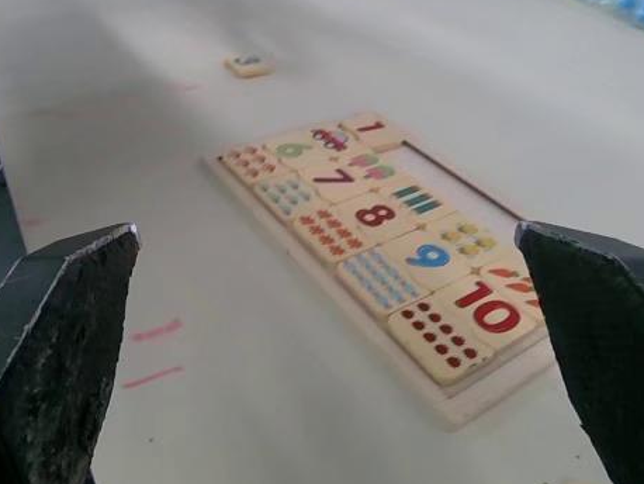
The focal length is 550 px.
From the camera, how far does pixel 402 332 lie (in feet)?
0.804

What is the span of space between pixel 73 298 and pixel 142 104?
0.336m

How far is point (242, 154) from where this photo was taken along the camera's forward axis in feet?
1.110

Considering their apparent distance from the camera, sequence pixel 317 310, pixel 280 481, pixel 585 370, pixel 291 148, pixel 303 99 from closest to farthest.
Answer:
pixel 585 370
pixel 280 481
pixel 317 310
pixel 291 148
pixel 303 99

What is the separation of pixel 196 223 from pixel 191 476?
5.35 inches

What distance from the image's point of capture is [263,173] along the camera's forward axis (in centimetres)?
32.3

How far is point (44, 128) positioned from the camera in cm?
34.0

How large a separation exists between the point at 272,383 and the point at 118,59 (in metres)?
0.331

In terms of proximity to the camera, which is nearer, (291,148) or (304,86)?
(291,148)

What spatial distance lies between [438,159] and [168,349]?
0.723ft

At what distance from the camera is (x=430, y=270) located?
10.86 inches

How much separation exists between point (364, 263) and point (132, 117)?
198 mm

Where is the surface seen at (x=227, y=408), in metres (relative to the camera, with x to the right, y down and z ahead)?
(-0.036, 0.062, 0.207)

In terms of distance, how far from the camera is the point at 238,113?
1.256 feet

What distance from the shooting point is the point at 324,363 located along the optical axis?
0.751ft

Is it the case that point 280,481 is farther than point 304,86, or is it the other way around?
point 304,86

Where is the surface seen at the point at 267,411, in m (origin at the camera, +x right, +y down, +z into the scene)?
(-0.021, 0.063, 0.209)

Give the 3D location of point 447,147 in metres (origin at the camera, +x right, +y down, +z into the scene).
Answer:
(0.085, -0.065, 0.378)

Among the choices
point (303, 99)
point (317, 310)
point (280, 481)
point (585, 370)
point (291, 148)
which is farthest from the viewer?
point (303, 99)

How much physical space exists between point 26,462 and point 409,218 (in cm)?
26.1

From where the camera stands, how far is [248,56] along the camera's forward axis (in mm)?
463

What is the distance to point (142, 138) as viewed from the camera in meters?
0.342

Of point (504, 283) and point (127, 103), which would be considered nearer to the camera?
point (504, 283)
